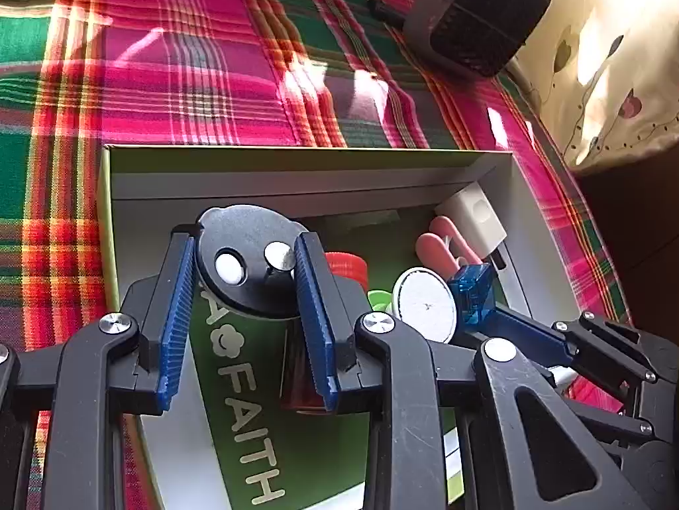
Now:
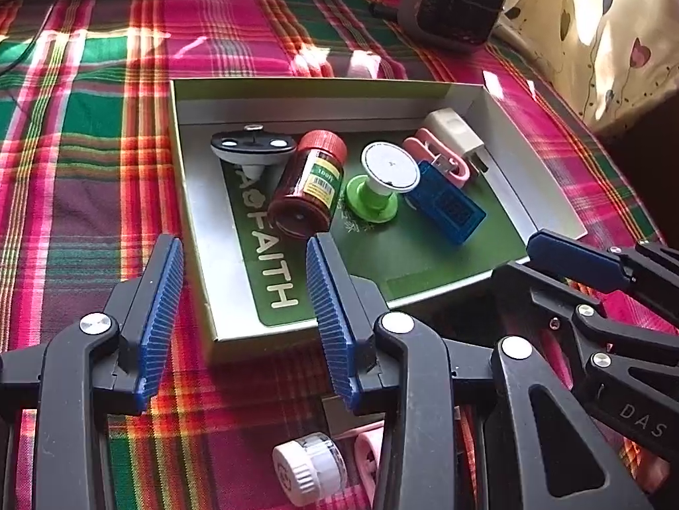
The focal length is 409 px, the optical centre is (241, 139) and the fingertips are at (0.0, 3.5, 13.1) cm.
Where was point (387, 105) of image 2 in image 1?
[401, 176]
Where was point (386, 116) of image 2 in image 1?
[395, 186]
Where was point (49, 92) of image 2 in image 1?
out of view
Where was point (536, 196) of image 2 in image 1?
[540, 289]
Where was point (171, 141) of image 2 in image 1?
[100, 232]
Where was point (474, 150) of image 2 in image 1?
[498, 246]
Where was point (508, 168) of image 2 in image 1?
[518, 256]
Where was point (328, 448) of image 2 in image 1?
out of view
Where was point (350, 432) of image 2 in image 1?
out of view
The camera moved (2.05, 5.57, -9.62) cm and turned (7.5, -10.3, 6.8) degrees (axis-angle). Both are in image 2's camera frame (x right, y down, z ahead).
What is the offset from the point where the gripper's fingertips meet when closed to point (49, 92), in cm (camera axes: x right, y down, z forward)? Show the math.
Match in image 1: out of view, so can't triangulate
Depth ≈ 25.2 cm
Right of the camera ≈ -12.9 cm
Down from the camera ≈ -3.2 cm
From the fingertips = (right, down, depth) - fingertips = (-12.9, -3.2, 25.2) - (0.0, 3.5, 13.1) = (-12.9, -6.7, 12.1) cm
If I closed now, would that point be between the fingertips? no
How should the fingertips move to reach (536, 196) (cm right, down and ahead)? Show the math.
Match in image 1: (540, 289)
Lens distortion: too large to triangulate
Depth ≈ 23.2 cm
Right of the camera ≈ 20.9 cm
Down from the camera ≈ 4.0 cm
From the fingertips = (right, down, depth) - fingertips = (20.9, 4.0, 23.2) - (0.0, 3.5, 13.1) = (20.9, 0.5, 10.1) cm
If I closed now, would that point be between the fingertips? no
